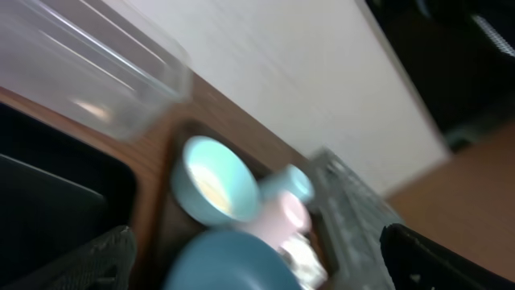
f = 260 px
Prompt: Determine if the bowl at (x=215, y=188) is positioned left of the end effector. True or false?
Response: True.

Prompt: How far is the bowl at (x=215, y=188) beyond where the jaws currently end, along the gripper axis? Use mm.
Response: 240 mm.

